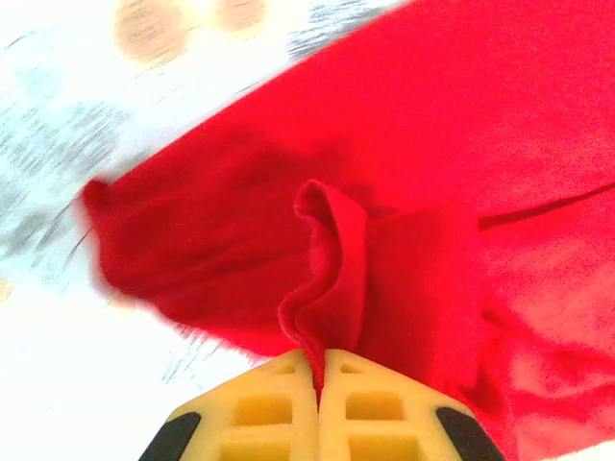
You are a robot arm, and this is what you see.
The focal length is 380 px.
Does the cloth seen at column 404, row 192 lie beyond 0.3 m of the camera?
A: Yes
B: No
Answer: B
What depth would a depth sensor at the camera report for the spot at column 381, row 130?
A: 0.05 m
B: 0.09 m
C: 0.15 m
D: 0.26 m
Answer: C
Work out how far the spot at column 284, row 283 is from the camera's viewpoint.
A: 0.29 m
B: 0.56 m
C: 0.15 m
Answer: C
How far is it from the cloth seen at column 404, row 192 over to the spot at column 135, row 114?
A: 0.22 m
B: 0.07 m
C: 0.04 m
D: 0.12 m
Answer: D
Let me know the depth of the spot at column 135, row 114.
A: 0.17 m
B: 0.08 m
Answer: A
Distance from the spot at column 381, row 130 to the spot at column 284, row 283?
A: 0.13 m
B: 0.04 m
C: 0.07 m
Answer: C
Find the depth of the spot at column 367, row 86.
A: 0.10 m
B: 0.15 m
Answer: B
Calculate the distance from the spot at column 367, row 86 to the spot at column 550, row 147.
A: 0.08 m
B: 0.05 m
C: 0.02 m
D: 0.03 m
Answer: A
